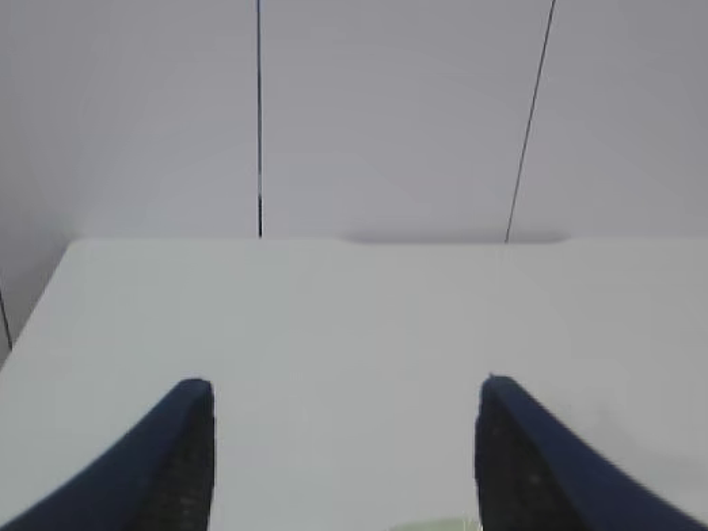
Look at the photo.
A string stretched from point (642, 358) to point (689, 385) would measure 5.8 centimetres.
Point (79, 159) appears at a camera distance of 90.7 centimetres.
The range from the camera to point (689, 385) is 77.4 centimetres.
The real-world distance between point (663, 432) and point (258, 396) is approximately 41.8 centimetres.
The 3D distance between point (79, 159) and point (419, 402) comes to 56.8 centimetres.
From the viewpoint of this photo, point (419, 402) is 71.0 centimetres away.
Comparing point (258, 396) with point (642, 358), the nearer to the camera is point (258, 396).
